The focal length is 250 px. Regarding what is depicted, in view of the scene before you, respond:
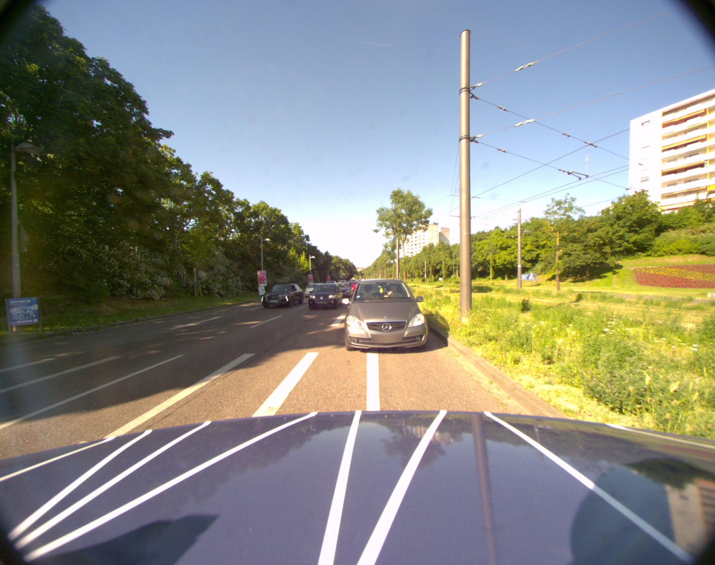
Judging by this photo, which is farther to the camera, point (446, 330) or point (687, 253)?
point (687, 253)

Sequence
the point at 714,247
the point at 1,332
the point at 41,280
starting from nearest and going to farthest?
1. the point at 1,332
2. the point at 41,280
3. the point at 714,247

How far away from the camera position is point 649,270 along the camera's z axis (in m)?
32.4

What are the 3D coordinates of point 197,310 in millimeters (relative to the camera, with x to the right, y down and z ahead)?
(-9802, 1508, 15263)

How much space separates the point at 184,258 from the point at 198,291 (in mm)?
3456

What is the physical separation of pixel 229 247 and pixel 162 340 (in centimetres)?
2321

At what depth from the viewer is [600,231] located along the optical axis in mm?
31831

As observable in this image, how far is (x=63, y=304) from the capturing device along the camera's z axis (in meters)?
11.9

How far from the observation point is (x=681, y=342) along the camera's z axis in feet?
16.5

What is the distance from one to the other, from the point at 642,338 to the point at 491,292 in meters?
17.3

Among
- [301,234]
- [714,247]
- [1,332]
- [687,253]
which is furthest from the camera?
[301,234]

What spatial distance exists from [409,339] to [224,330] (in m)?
7.35

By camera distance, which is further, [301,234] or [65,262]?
[301,234]

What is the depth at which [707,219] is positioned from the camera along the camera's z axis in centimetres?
3627

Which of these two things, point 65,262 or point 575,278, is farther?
point 575,278

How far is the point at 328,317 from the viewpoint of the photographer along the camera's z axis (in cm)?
1172

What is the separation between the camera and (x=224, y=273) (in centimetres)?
2488

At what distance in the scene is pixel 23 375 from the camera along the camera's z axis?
5.02m

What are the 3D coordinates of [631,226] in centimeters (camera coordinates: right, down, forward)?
(3871, -839, 3568)

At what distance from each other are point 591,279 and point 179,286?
48307 millimetres

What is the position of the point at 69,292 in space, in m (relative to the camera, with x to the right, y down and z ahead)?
(-14.98, 0.36, 12.98)

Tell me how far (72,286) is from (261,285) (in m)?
14.0

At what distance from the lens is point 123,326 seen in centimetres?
1054
